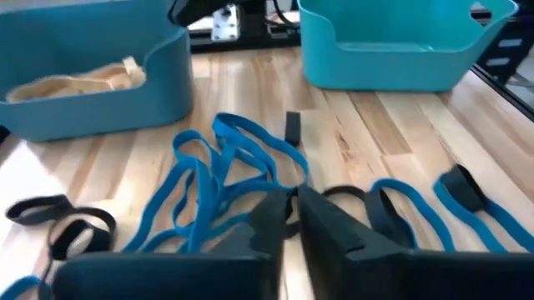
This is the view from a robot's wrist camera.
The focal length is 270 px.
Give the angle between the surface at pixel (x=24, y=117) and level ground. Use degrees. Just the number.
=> 79
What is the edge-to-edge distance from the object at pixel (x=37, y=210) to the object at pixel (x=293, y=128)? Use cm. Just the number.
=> 24.3
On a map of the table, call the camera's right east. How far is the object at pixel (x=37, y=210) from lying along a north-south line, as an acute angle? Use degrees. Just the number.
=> 75
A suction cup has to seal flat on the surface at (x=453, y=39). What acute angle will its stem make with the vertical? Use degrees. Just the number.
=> 89
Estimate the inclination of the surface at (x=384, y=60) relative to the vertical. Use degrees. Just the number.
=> 8
